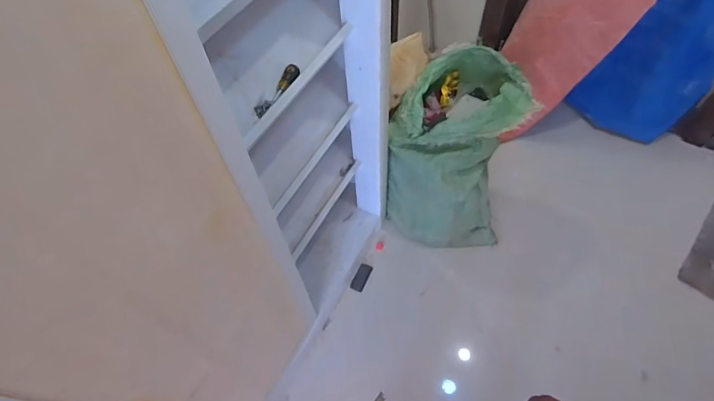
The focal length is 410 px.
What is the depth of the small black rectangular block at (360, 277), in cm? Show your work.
Edges: (367, 264), (355, 290)
Real size ≈ 11.8 cm
Size in the image = √((367 − 355)² + (290 − 264)²) = 29 px
Depth = focal length × real size ÷ size in the image = 410 × 11.8 ÷ 29 = 166.8 cm
